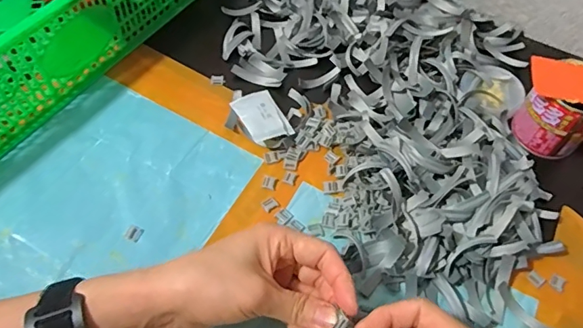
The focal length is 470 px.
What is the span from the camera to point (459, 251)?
378 mm

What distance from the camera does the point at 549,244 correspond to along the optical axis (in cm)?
38.7

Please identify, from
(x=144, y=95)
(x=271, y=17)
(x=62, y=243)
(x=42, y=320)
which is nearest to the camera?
(x=42, y=320)

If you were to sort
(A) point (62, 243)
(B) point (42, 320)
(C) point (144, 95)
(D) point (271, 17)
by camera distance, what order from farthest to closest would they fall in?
1. (D) point (271, 17)
2. (C) point (144, 95)
3. (A) point (62, 243)
4. (B) point (42, 320)

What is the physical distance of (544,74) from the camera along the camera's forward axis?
41.9 centimetres

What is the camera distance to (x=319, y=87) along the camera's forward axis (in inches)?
19.52

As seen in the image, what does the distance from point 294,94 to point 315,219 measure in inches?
5.67

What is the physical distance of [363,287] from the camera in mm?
376

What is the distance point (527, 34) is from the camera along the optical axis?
0.552 meters

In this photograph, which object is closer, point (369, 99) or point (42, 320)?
point (42, 320)

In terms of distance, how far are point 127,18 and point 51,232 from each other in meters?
0.238

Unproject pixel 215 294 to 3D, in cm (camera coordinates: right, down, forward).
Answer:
(-4.6, 8.0, 28.3)

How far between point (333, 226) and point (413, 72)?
0.198 metres

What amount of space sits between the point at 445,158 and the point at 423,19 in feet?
0.600

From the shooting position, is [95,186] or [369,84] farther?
[369,84]

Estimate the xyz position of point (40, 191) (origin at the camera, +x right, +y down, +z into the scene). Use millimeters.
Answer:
(-219, 24, 412)

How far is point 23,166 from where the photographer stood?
16.81 inches

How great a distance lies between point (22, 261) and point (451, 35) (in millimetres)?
462

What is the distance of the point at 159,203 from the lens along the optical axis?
414 mm

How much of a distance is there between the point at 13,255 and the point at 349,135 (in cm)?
30.7

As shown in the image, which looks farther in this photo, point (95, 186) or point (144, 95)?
point (144, 95)

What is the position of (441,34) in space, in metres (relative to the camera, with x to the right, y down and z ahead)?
(0.161, -0.139, 0.502)

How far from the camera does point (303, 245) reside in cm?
31.2
